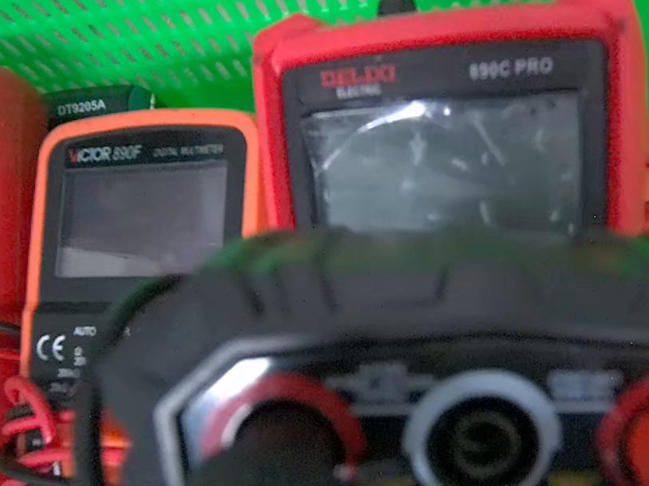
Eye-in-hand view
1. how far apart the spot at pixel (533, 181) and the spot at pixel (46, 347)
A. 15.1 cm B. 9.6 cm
A
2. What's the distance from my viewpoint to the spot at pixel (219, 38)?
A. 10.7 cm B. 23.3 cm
B
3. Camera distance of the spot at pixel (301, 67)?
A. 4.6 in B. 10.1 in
A
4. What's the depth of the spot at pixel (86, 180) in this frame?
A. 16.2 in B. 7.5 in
B
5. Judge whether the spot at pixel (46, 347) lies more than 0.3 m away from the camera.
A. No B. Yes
A
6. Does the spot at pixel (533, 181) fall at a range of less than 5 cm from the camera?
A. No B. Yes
A
